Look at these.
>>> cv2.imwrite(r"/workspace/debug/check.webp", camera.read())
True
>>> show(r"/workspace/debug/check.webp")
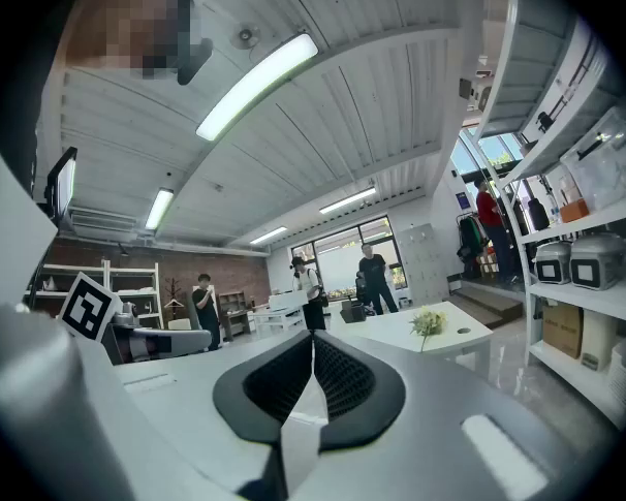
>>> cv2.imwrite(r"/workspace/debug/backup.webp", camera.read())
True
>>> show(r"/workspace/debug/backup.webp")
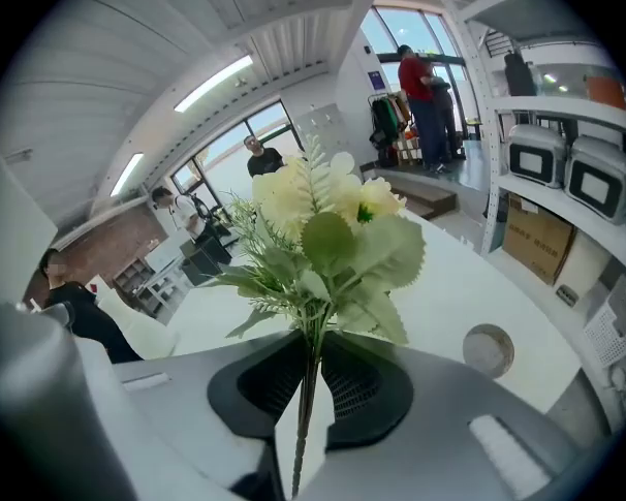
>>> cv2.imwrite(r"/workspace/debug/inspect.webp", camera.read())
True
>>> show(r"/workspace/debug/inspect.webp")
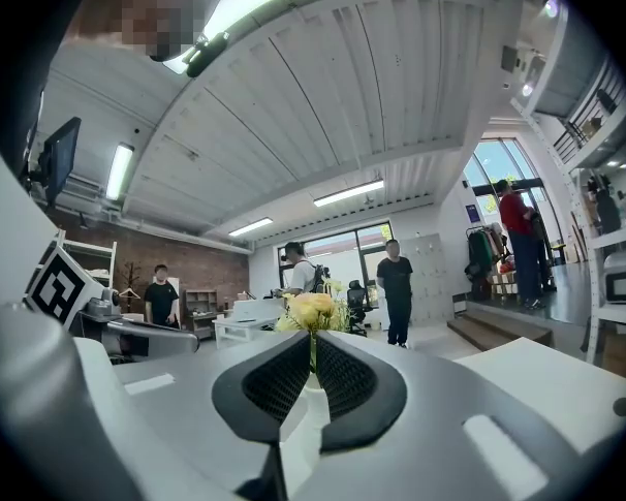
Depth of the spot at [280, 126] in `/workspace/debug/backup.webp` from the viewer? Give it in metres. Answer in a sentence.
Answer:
The spot at [280, 126] in `/workspace/debug/backup.webp` sits about 2.94 meters away.
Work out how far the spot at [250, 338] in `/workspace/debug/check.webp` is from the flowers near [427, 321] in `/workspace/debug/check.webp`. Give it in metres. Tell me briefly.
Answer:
approx 4.22 meters
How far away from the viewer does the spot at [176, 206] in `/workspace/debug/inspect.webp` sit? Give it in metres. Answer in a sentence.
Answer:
The depth is 2.41 meters.
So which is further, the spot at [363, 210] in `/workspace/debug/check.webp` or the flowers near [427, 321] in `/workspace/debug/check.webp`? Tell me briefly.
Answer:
The spot at [363, 210] in `/workspace/debug/check.webp`, I'd say.
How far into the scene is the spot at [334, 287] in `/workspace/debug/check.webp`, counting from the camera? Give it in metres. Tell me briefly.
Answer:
Around 4.85 meters.
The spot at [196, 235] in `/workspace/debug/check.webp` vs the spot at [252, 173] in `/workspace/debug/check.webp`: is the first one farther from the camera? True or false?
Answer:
true
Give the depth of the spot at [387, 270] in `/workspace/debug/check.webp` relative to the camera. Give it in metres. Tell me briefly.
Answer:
Around 3.81 meters.
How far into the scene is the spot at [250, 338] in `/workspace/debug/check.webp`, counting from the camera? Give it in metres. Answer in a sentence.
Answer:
I'd estimate 3.60 meters.
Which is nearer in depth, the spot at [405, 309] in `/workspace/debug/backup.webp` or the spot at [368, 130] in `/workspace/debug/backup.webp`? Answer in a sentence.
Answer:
The spot at [405, 309] in `/workspace/debug/backup.webp` is closer to the camera.
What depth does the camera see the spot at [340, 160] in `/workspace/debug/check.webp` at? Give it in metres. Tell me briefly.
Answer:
Around 2.29 meters.
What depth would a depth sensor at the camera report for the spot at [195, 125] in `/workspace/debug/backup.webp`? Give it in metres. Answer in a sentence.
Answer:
That's 2.32 meters.
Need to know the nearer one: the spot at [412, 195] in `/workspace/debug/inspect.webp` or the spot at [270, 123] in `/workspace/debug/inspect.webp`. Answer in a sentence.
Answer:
The spot at [270, 123] in `/workspace/debug/inspect.webp` is in front.
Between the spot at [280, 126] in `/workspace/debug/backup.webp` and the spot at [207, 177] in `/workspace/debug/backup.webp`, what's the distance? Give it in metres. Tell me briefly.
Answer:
Around 2.23 meters, point to point.
